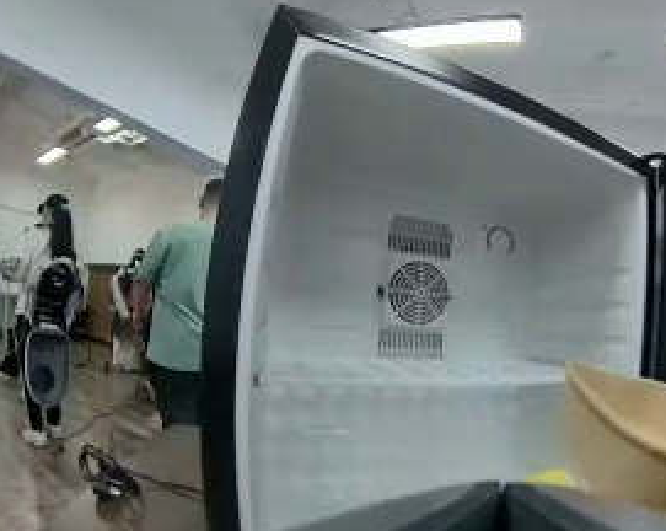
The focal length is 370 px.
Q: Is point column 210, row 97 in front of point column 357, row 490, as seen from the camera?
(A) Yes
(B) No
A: (B) No
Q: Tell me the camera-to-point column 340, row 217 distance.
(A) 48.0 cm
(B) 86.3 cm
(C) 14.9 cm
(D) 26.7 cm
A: (A) 48.0 cm
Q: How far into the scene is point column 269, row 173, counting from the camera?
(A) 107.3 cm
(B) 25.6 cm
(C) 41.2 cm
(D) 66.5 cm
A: (B) 25.6 cm
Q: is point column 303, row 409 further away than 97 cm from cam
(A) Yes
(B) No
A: (B) No
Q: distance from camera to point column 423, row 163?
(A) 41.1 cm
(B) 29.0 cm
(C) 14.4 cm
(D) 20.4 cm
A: (A) 41.1 cm
